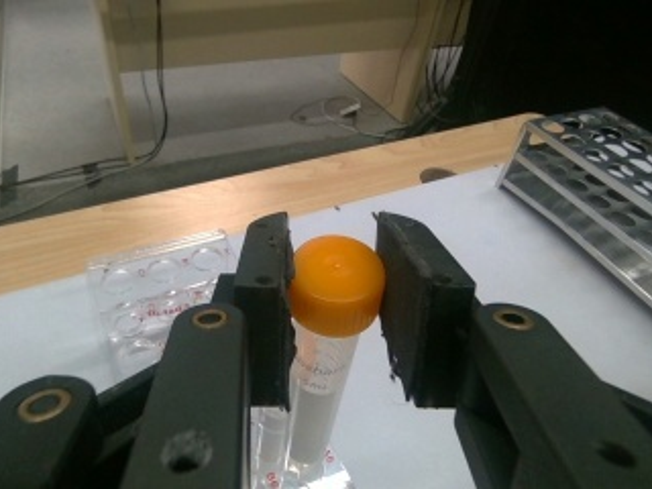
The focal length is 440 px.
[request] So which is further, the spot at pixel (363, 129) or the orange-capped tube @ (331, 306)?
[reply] spot at pixel (363, 129)
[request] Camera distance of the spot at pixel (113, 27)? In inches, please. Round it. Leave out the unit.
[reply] 47
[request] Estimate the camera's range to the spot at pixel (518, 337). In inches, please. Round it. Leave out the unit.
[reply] 3
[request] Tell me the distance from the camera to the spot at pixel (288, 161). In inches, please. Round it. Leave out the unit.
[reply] 64
